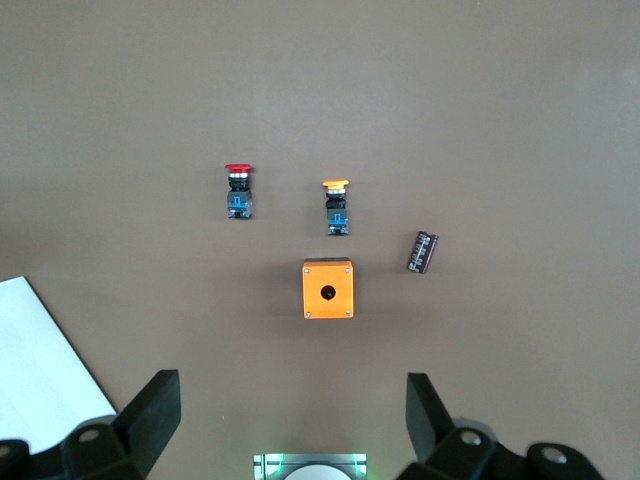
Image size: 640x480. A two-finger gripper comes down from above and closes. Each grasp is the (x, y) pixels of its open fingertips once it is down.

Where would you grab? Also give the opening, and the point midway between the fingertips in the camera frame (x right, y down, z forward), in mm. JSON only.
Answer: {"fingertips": [[319, 207], [352, 206]], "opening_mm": 49, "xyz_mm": [21, -52, 590]}

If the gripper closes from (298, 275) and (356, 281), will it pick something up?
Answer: Yes

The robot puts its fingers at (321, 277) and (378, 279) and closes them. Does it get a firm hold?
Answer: No

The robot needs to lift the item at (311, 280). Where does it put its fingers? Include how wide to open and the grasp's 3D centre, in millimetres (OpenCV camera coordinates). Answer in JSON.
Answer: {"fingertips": [[297, 286], [357, 285]], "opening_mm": 90, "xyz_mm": [8, 67, 586]}

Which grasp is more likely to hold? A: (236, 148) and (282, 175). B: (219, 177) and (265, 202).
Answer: B

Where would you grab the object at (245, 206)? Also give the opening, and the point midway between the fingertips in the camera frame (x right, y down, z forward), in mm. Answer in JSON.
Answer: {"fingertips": [[225, 189], [258, 192]], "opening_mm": 50, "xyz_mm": [-121, -77, 586]}

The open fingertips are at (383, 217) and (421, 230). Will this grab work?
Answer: No

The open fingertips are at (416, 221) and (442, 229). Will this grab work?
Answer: No

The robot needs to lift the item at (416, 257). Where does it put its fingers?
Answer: [[406, 246], [435, 255]]

